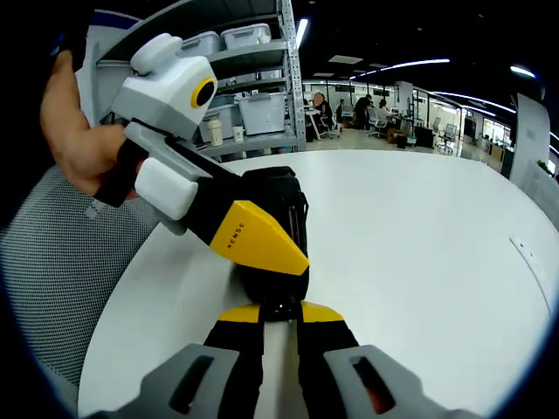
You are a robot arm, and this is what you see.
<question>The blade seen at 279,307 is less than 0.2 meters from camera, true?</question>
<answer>yes</answer>
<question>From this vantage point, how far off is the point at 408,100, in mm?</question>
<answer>Approximately 3311 millimeters.</answer>
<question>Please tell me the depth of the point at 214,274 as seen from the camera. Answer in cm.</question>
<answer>It's roughly 16.0 centimeters from the lens.</answer>
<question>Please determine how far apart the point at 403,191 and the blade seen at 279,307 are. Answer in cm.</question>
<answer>The distance is about 26.8 centimeters.</answer>
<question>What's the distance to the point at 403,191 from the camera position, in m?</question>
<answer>About 0.257 meters.</answer>
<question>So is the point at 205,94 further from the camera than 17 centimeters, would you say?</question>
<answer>no</answer>
